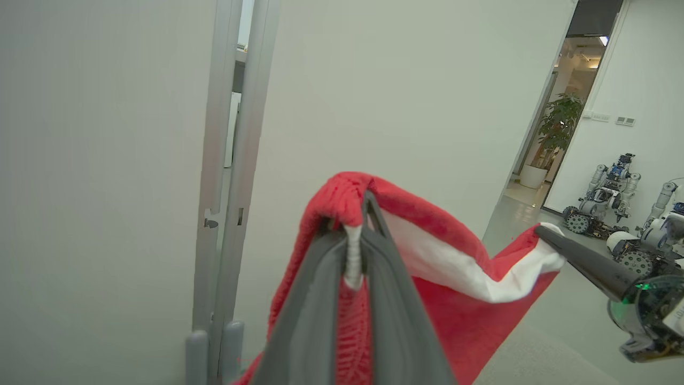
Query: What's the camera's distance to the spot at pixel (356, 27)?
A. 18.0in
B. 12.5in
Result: A
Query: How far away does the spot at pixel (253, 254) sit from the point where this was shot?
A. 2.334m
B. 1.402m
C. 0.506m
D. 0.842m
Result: C
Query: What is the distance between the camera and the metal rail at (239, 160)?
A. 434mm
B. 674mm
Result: A
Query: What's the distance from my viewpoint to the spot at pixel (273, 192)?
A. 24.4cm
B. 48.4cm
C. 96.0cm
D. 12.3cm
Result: B
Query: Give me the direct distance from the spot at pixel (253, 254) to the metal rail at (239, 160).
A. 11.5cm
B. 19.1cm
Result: B
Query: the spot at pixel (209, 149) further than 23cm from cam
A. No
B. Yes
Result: B
